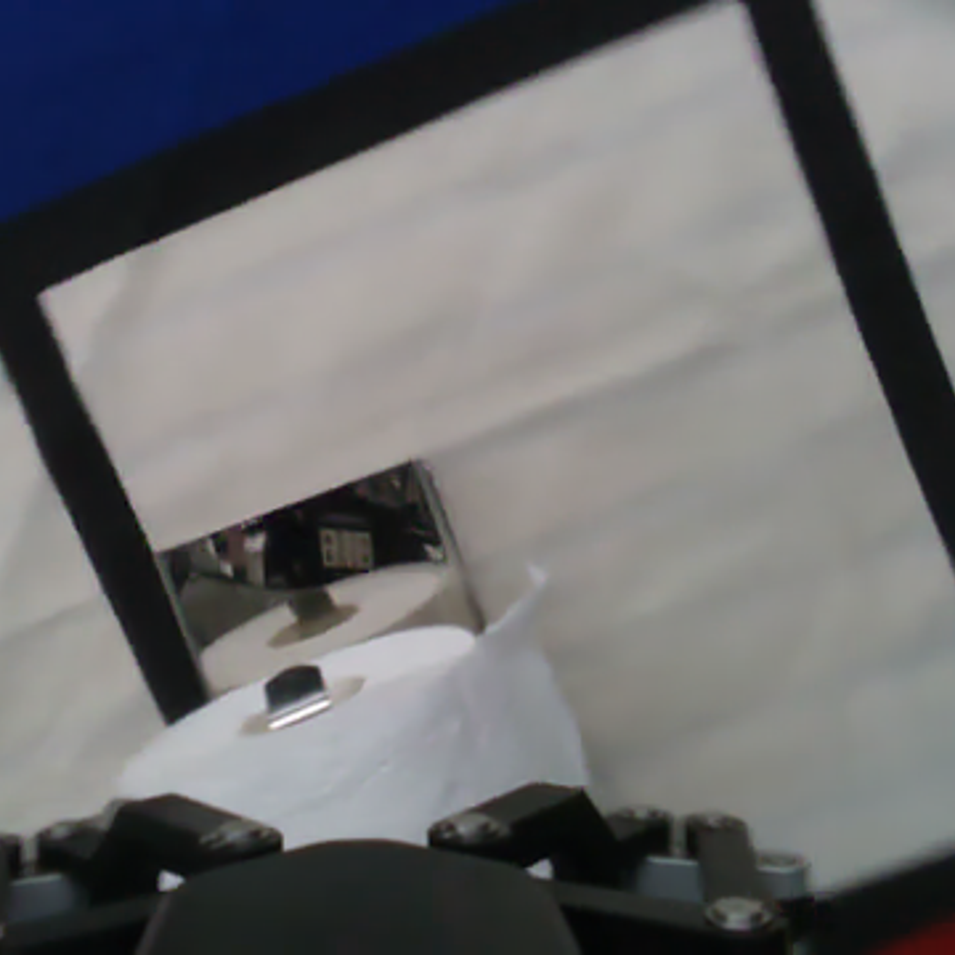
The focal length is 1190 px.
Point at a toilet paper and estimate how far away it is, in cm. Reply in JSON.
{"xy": [401, 598], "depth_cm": 40.2}
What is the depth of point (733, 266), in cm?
38.8
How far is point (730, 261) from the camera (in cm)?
38.8
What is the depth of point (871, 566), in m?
0.397
